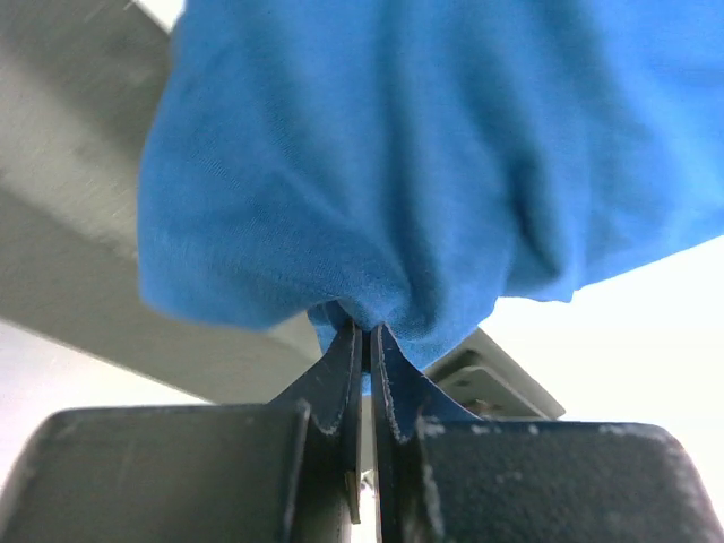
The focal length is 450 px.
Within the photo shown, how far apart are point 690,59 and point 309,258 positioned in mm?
134

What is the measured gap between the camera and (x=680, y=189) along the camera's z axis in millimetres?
164

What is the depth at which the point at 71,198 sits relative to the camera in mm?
122

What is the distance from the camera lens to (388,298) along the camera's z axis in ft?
0.481

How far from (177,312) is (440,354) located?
0.317 ft

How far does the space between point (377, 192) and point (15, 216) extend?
0.102 metres

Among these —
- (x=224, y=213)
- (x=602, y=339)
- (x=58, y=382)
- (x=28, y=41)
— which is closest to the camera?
(x=28, y=41)

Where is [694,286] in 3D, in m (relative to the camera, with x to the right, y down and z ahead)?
(0.166, 0.004, 0.227)

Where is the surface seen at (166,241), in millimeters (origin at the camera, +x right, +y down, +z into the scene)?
(-60, -11, 130)

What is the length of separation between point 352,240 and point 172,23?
0.073 m

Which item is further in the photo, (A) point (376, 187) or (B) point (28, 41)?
(A) point (376, 187)

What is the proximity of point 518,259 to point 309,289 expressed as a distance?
8.4cm

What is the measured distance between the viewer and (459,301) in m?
0.161

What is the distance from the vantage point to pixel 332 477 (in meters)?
0.051

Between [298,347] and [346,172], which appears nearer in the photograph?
[346,172]

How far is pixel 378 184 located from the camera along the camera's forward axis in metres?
0.137

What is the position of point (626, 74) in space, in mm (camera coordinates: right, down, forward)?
(78, -63, 134)

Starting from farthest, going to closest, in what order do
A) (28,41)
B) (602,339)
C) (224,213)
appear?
1. (602,339)
2. (224,213)
3. (28,41)

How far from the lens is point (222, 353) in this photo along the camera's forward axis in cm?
17.6

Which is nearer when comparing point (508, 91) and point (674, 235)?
point (508, 91)

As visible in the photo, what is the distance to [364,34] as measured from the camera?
0.112 meters

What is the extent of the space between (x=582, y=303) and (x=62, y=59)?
0.711 ft

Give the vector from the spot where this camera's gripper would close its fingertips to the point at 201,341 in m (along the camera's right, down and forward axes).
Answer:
(-0.063, 0.006, 0.020)

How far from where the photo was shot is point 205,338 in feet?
0.552

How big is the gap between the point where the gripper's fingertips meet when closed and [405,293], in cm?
1.8

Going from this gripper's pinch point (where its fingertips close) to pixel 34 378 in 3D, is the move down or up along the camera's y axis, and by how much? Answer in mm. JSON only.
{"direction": "down", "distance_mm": 20}

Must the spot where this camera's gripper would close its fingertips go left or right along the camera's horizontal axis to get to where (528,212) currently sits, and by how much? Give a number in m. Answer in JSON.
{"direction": "right", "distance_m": 0.058}
